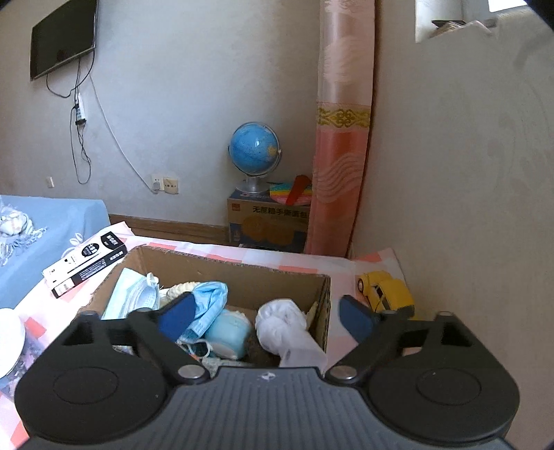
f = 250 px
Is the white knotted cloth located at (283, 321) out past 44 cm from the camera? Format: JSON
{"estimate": false}
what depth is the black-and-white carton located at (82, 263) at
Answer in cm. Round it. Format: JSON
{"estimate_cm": 33}
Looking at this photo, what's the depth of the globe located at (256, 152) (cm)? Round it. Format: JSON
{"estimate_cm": 92}
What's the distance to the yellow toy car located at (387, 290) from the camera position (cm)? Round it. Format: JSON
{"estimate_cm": 28}
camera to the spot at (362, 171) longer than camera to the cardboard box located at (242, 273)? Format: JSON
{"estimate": true}
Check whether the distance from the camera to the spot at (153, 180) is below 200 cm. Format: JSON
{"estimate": true}
